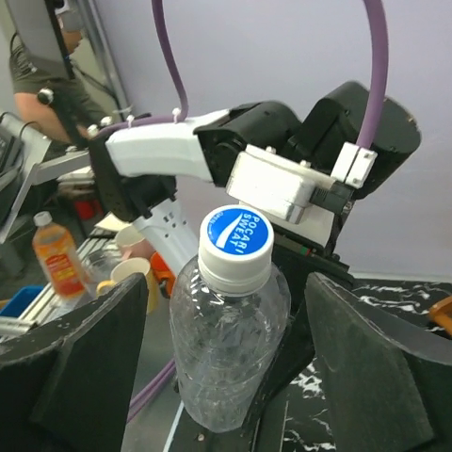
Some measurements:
Prompt: How far are the pincers' tips from the white cap seen at (235, 234) (inches)? Digits only.
Response: 0.8

Prompt: I want to know the distance between the gripper fingertips and the bottle seen at (231, 298). Give it in inches. Digits only.
Response: 0.4

